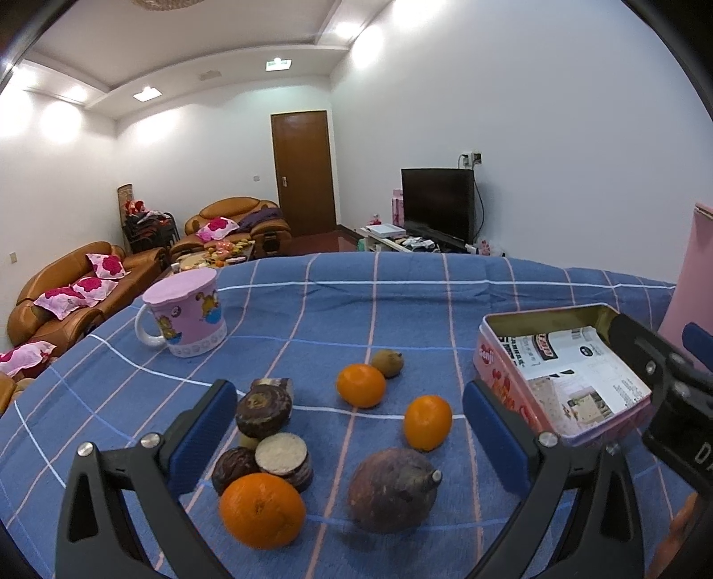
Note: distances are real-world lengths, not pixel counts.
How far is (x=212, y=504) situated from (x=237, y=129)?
4.49 m

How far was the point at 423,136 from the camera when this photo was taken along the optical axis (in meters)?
1.79

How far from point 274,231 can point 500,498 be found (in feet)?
10.68

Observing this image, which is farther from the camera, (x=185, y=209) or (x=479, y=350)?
(x=185, y=209)

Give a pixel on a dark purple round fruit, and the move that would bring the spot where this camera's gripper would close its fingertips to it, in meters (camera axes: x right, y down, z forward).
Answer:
(391, 489), offset (0.020, 0.053, -0.024)

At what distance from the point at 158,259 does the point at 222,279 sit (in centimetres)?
310.0

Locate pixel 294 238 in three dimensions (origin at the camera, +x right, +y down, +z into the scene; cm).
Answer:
(-84.7, -104.5, 416.3)

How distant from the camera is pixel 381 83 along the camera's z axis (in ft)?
6.78

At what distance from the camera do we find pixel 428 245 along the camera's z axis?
1673mm

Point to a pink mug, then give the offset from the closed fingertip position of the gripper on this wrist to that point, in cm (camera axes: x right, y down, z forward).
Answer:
[189,319], offset (-17.7, -1.9, 13.7)

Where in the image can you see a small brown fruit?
(388, 362)

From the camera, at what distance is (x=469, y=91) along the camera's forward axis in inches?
46.35

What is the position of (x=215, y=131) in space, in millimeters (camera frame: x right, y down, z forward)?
(-2018, -2619, 3153)

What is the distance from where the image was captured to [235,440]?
0.591ft

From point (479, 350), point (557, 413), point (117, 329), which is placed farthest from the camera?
point (117, 329)

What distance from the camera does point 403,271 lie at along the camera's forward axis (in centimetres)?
33.4

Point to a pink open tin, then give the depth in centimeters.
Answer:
(525, 383), 14.9 centimeters

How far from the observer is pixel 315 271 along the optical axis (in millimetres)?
359

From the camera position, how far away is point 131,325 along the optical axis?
1.018ft

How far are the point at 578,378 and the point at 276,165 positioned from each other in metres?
4.35

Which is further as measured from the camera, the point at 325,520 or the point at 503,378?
the point at 503,378
